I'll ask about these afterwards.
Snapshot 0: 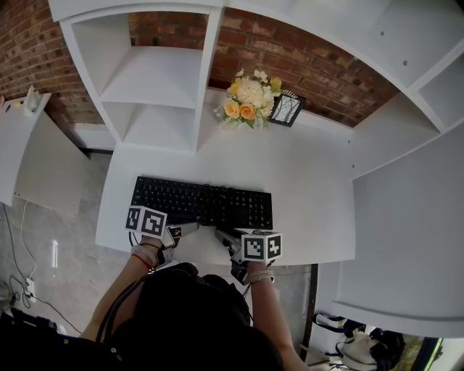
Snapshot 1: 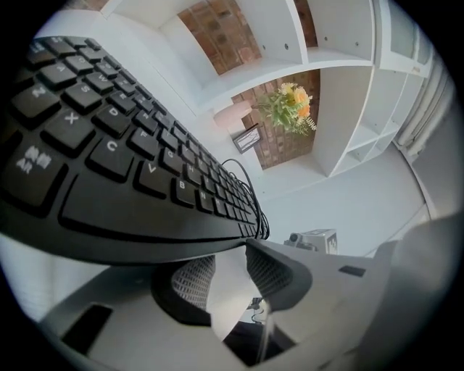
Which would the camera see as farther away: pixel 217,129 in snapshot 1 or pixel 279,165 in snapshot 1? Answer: pixel 279,165 in snapshot 1
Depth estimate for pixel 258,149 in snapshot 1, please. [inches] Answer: 29.1 inches
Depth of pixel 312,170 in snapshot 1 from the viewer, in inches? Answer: 26.6 inches
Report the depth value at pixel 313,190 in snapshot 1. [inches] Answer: 24.7 inches
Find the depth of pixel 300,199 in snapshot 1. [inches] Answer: 25.4 inches
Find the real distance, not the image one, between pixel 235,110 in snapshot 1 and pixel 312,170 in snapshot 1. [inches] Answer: 27.0 inches
